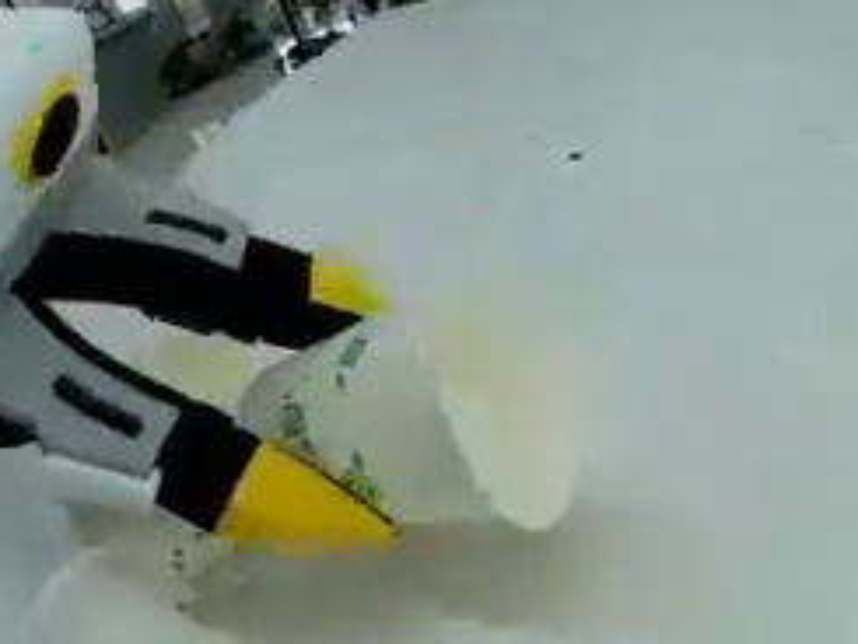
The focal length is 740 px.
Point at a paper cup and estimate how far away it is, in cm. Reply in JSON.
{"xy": [439, 421], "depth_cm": 18.0}
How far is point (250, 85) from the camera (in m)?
4.175
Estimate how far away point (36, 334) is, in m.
0.167
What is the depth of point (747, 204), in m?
0.376
